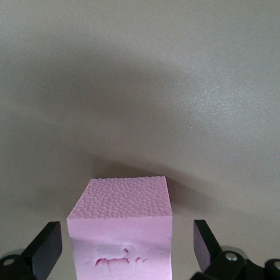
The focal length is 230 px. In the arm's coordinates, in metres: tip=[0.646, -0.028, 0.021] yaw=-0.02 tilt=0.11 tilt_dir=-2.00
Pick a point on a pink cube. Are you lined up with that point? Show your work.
Pink cube: at (121, 229)
Where the gripper would land: (127, 224)
Gap right in the image: about 0.001 m
Gap up in the image: about 0.025 m, ignoring height (the point only appears below the landing spot because of the viewpoint)
Image right, in the arm's axes = (cos(yaw), sin(yaw)) = (cos(-0.02), sin(-0.02)) = (1.000, -0.020)
Image up, in the arm's axes = (-sin(yaw), cos(yaw)) = (0.020, 1.000)
Move = gap right * image right + gap up * image up = 0.001 * (1.000, -0.020) + 0.025 * (0.020, 1.000) = (0.002, 0.025) m
Goal = tip + move = (0.646, -0.028) + (0.002, 0.025) = (0.648, -0.003) m
Length of the move = sqrt(0.002^2 + 0.025^2) = 0.025 m
Lined up (within 0.02 m)? 0.025 >= 0.02, so no
